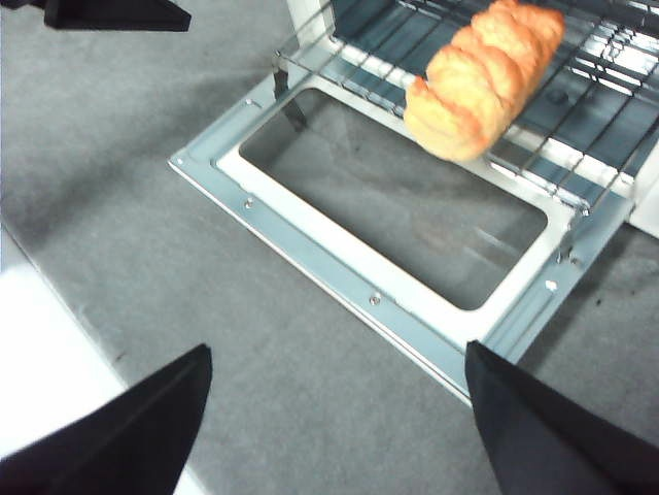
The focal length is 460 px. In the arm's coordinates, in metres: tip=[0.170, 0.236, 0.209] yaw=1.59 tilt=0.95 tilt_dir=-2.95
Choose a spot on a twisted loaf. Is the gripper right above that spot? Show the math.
Twisted loaf: pixel (484, 71)
Going straight down, the gripper lands at: (406, 459)
Offset right in the image ≈ 0.065 m
Offset up in the image ≈ 0.174 m
Image right, in the arm's axes = (cos(yaw), sin(yaw)) = (cos(1.59), sin(1.59)) = (-0.019, 1.000)
Image up, in the arm's axes = (-sin(yaw), cos(yaw)) = (-1.000, -0.019)
Move = offset right × image right + offset up × image up = 0.065 × (-0.019, 1.000) + 0.174 × (-1.000, -0.019) = (-0.175, 0.062) m
New position = tip + move = (0.170, 0.236) + (-0.175, 0.062) = (-0.005, 0.298) m
Length of the move = √((-0.175)² + 0.062²) = 0.186 m
Lined up (within 0.02 m)? 0.186 ≥ 0.02, so no
